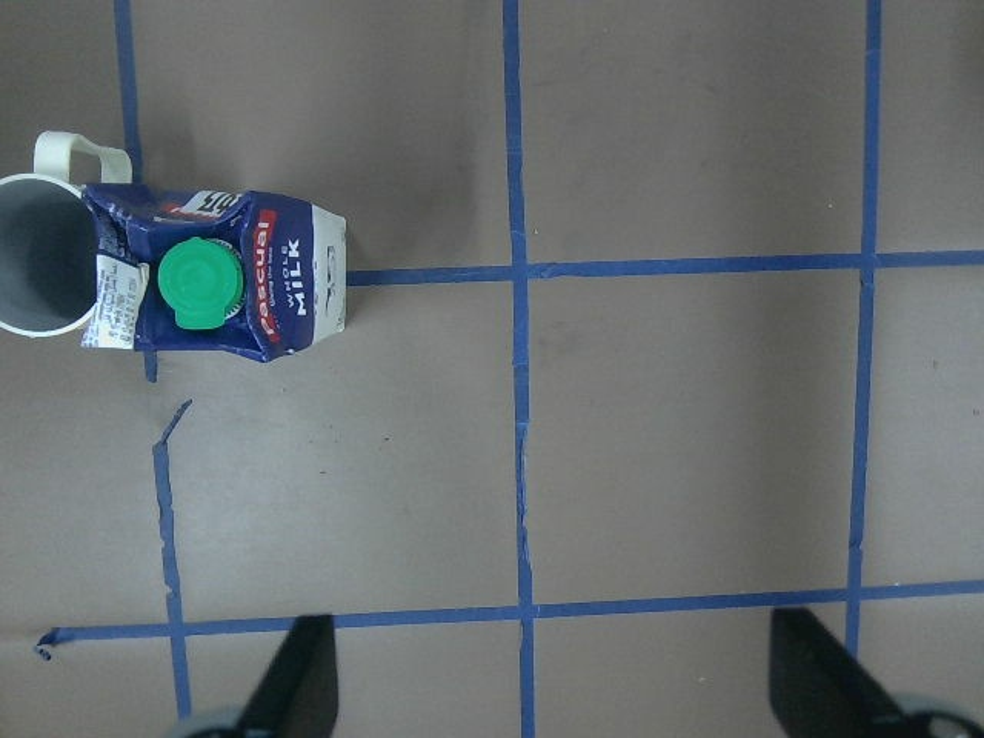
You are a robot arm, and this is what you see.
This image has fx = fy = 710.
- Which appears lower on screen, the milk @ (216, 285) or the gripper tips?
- The gripper tips.
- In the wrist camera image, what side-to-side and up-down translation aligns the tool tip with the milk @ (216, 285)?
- 122 mm left, 80 mm up.
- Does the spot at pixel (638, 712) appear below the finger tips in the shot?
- Yes.
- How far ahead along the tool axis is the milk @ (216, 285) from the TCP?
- 128 mm.
